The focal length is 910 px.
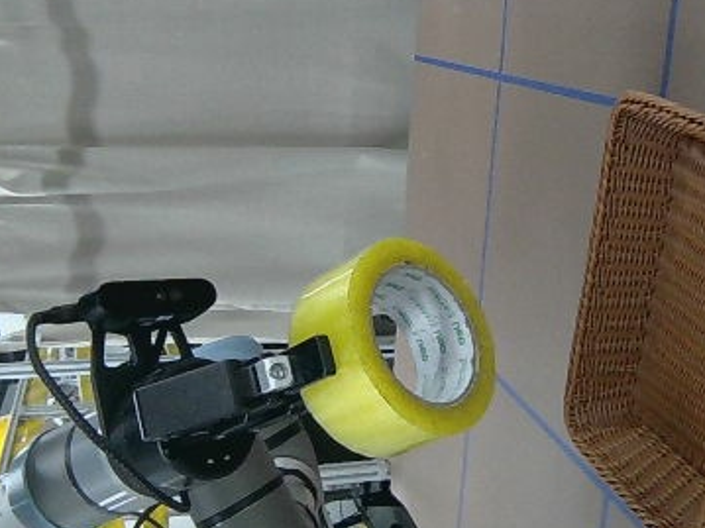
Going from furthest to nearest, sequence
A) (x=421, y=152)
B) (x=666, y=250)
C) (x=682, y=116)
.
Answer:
1. (x=421, y=152)
2. (x=666, y=250)
3. (x=682, y=116)

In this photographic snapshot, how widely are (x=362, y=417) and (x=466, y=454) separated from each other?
94.0cm

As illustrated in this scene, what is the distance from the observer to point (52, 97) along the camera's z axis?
204.3 cm

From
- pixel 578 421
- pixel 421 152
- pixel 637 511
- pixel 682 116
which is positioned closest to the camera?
pixel 682 116

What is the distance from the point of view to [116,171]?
210.4 cm

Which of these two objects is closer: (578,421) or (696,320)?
(696,320)

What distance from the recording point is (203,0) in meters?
2.038

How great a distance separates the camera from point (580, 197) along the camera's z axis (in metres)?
0.989

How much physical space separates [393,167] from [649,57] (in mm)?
1346

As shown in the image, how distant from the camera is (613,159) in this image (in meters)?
0.800

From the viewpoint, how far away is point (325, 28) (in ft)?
6.861

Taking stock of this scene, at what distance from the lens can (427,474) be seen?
1.555 metres

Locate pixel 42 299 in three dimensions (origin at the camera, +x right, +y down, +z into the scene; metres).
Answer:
(-0.716, 0.082, 2.162)

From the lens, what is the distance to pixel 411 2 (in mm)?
2107

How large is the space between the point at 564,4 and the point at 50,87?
1363 millimetres

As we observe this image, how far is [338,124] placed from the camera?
2.152m

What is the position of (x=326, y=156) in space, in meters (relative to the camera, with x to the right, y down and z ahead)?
(-0.059, -0.256, 2.155)

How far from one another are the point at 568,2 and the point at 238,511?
69.2 centimetres

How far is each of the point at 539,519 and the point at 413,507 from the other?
0.551m

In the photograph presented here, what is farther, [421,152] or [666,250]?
[421,152]

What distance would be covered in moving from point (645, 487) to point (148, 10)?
1.618 m

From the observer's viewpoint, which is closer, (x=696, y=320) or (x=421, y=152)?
(x=696, y=320)

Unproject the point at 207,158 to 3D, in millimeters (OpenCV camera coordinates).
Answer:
(-332, -244, 2119)
